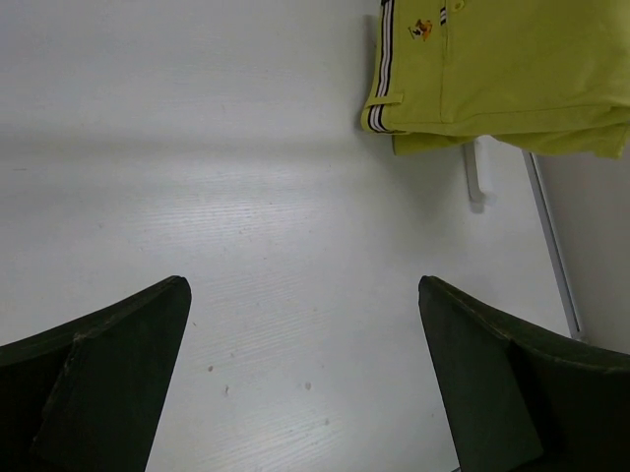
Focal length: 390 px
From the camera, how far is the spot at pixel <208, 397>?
37.6 cm.
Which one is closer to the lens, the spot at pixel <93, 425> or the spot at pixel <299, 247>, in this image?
The spot at pixel <93, 425>.
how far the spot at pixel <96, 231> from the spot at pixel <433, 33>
42.9 cm.
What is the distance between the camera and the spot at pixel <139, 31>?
41.1 cm.
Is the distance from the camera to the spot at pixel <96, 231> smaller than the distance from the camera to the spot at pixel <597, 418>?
No.
